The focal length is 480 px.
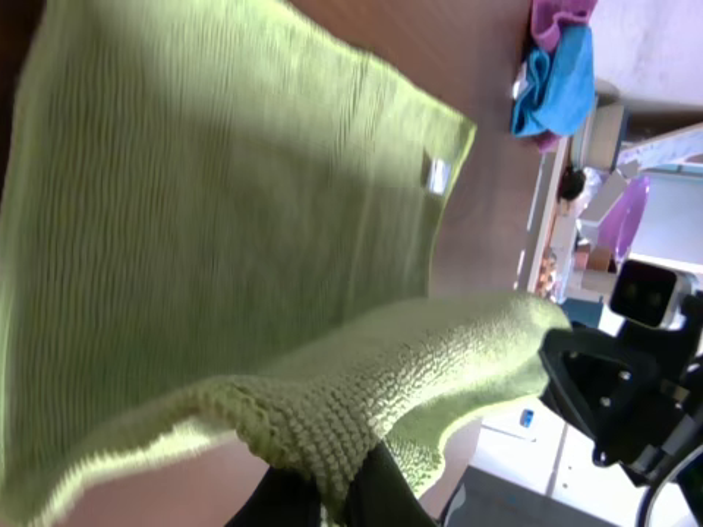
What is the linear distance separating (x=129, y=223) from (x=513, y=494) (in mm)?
3592

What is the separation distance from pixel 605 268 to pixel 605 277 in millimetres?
43

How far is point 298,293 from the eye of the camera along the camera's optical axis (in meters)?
0.224

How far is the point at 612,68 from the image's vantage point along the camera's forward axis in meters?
1.020

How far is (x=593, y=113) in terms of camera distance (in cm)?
122.9

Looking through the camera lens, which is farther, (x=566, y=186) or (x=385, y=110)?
(x=566, y=186)

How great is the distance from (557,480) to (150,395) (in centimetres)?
357.0

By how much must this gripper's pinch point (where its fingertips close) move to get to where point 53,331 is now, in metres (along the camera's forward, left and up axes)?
(0.024, 0.072, 0.016)

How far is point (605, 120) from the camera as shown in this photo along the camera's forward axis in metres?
1.235

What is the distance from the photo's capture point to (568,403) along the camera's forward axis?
0.300 meters

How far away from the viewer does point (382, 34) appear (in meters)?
0.243

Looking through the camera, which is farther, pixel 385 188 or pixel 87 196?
pixel 385 188

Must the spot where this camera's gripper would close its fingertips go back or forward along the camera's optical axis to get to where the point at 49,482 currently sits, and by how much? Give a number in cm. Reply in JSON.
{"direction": "forward", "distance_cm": 3.1}

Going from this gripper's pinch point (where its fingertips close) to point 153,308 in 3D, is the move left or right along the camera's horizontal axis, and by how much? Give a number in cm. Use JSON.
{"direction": "left", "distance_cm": 5.7}

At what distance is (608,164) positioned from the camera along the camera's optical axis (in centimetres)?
122.0

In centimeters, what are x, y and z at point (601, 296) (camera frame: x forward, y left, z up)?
(165.3, -85.0, -11.2)

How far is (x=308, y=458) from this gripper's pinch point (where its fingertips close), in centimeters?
2.5

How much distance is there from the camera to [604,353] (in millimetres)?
301

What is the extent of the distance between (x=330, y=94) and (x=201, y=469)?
0.167 m

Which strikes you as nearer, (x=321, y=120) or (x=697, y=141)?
(x=321, y=120)

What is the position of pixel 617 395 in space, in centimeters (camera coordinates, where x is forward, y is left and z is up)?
(30.5, -16.7, -8.4)

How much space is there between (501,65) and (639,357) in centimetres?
30.9

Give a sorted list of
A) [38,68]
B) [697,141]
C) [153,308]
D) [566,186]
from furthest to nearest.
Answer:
[697,141], [566,186], [153,308], [38,68]

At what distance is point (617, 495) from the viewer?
9.817ft

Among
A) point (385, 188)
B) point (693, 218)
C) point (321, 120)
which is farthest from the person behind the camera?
point (693, 218)

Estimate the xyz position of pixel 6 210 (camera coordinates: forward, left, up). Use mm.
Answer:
(103, 78, 12)

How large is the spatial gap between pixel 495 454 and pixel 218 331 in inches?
140.88
